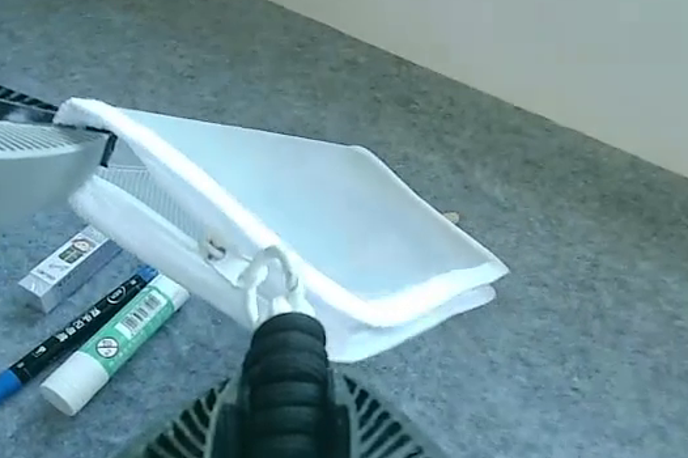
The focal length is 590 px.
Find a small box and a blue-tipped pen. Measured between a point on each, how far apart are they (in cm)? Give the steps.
Small box: at (69, 264), depth ~ 30.7 cm
Blue-tipped pen: at (50, 350), depth ~ 27.5 cm
Difference across the image ~ 4.0 cm
Depth difference = 30.7 - 27.5 = 3.2 cm
Distance = sqrt(difference across the image**2 + depth difference**2) = sqrt(4.0**2 + 3.2**2) = 5.1 cm
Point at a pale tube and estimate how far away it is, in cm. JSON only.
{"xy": [115, 339], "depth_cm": 27.6}
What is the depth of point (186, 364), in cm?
28.8
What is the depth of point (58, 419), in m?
0.262
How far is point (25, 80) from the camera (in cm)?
44.2
